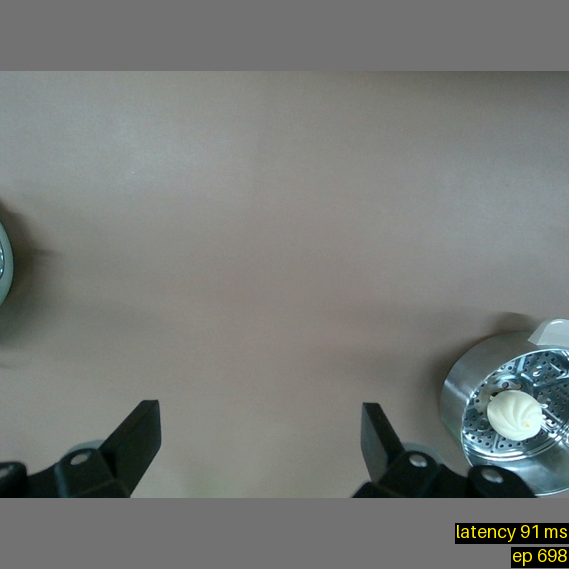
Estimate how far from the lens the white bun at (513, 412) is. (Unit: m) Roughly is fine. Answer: 0.53 meters.
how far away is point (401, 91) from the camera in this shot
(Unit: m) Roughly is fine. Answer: 0.48 meters.
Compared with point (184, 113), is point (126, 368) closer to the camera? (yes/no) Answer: No.
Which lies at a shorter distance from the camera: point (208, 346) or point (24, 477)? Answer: Point (24, 477).
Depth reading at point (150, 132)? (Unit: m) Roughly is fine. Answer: 0.50 meters.
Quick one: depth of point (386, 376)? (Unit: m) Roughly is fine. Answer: 0.57 meters.
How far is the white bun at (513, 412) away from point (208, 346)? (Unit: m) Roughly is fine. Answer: 0.49 meters.
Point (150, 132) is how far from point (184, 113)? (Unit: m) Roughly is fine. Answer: 0.06 meters.
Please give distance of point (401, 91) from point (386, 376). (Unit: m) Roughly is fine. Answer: 0.44 meters.
